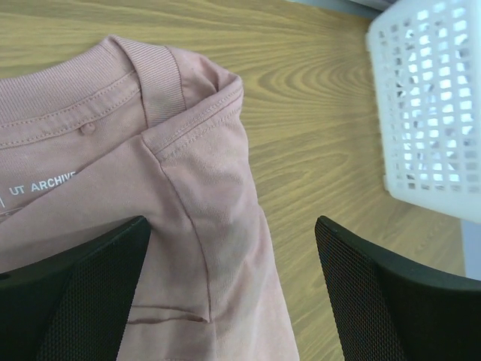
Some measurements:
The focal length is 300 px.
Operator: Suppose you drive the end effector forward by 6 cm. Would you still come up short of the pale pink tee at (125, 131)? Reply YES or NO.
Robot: NO.
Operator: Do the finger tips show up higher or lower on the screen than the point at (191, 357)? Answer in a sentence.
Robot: The finger tips are higher in the photo.
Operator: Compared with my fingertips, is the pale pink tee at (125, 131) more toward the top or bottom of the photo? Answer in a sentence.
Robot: The pale pink tee at (125, 131) is nearer the top of the photo than the fingertips.
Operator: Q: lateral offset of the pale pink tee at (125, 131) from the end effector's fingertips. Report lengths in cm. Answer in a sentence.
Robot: The TCP must translate sideways to align with the pale pink tee at (125, 131), by 5.0 cm to the left.
